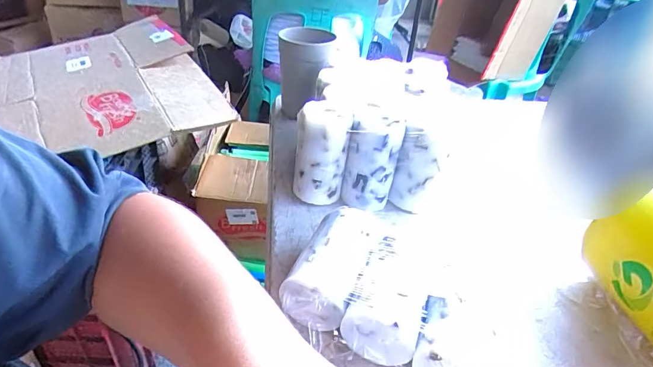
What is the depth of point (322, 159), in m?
0.408
